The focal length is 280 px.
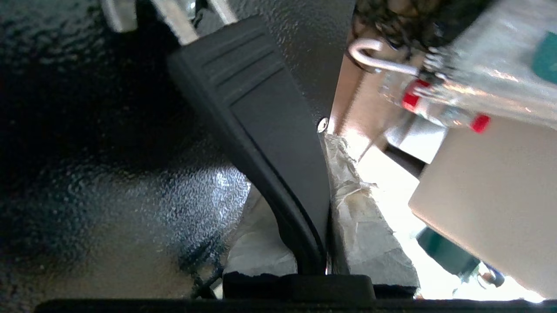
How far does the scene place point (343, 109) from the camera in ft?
2.058

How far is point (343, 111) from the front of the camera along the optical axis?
62.9cm

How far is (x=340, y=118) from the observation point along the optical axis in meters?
0.649
